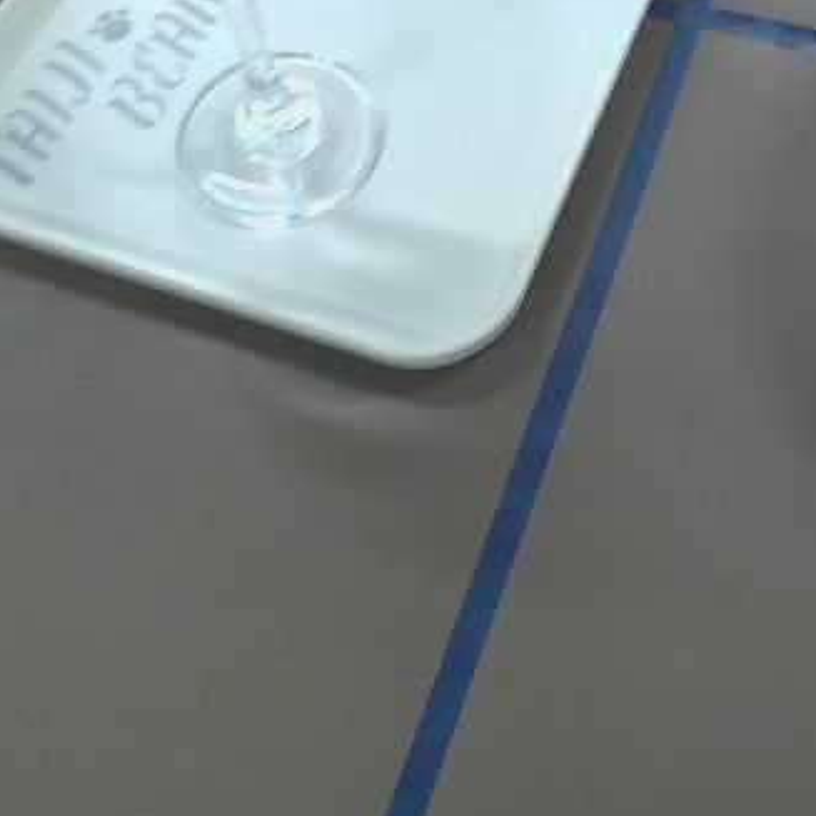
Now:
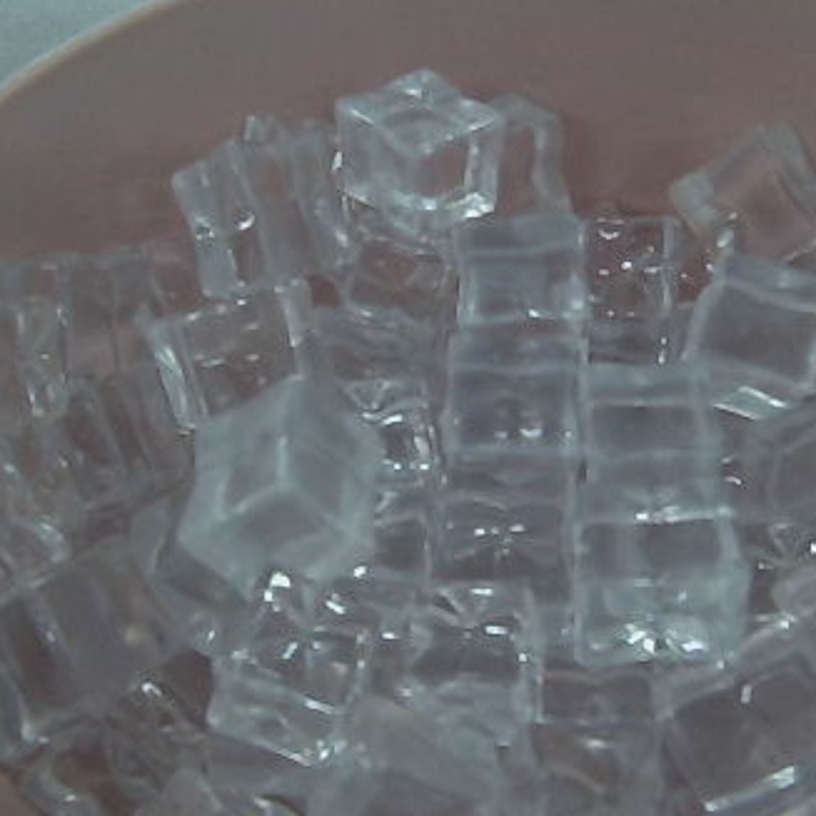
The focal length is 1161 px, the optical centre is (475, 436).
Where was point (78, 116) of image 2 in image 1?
out of view
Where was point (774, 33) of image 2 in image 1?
out of view
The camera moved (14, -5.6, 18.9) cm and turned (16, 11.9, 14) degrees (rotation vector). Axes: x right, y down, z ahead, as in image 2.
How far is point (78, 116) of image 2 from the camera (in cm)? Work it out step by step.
In image 1: out of view, so can't triangulate
Depth by eye ≈ 20.4 cm
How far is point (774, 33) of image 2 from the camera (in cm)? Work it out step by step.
In image 1: out of view, so can't triangulate
Depth by eye ≈ 22.1 cm
